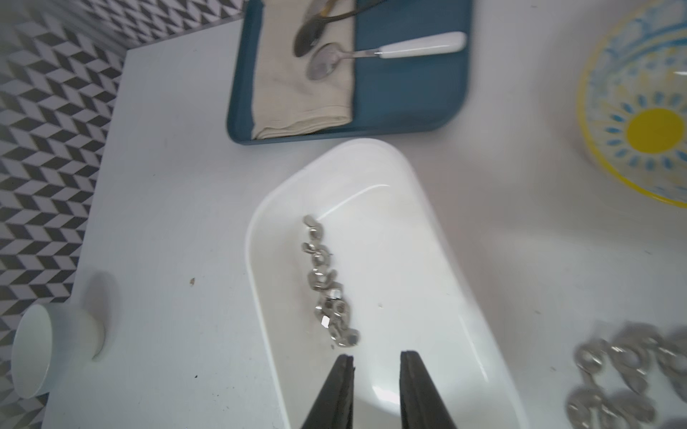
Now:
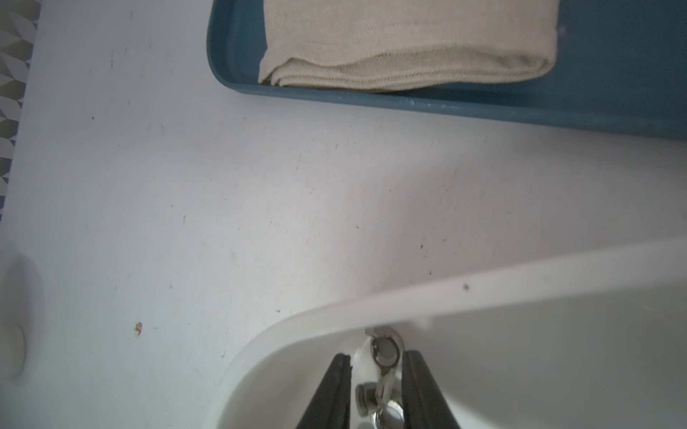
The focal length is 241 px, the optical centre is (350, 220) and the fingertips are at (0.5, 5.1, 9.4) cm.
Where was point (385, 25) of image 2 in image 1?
[297, 112]
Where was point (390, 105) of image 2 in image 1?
[306, 139]
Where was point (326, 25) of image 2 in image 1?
[278, 113]
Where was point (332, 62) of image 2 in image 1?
[282, 126]
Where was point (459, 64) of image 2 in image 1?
[324, 121]
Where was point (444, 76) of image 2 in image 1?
[321, 126]
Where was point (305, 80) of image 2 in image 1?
[272, 135]
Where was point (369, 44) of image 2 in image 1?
[293, 119]
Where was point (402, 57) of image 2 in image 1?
[305, 121]
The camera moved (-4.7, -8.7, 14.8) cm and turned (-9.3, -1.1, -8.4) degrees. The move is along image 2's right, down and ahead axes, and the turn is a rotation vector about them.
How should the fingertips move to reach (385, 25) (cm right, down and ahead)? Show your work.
Same point in image 1: (297, 112)
Lens distortion: small
Without the rotation = (297, 112) rotated by (9.3, 1.1, 8.4) degrees = (318, 54)
Disparity in x = 318 - 385 = -67 px
Pixels from centre = 318 - 350 = -32 px
Depth = (focal length · move right - pixels from centre · move ahead) / disparity = (241 · (-4.7) - (-32) · 14.8) / (-67) = (-1132.7 - (-473.6)) / (-67) = -659.1 / (-67) = 9.8 cm
Right of the camera ≈ 1.4 cm
Down from the camera ≈ -7.4 cm
From the fingertips = (right, down, depth) - fingertips = (1.4, -7.4, 9.8) - (0.5, 5.1, 9.4) = (0.9, -12.5, 0.4) cm
Would closing now pinch that exact spot? no
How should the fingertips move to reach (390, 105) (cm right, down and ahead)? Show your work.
Same point in image 1: (306, 139)
Lens distortion: small
Without the rotation = (306, 139) rotated by (9.3, 1.1, 8.4) degrees = (324, 87)
Disparity in x = 324 - 390 = -66 px
Pixels from centre = 324 - 350 = -26 px
Depth = (focal length · move right - pixels from centre · move ahead) / disparity = (241 · (-4.7) - (-26) · 14.8) / (-66) = (-1132.7 - (-384.8)) / (-66) = -747.9 / (-66) = 11.3 cm
Right of the camera ≈ 1.9 cm
Down from the camera ≈ -5.0 cm
From the fingertips = (right, down, depth) - fingertips = (1.9, -5.0, 11.3) - (0.5, 5.1, 9.4) = (1.4, -10.1, 1.9) cm
Would closing now pinch that exact spot? no
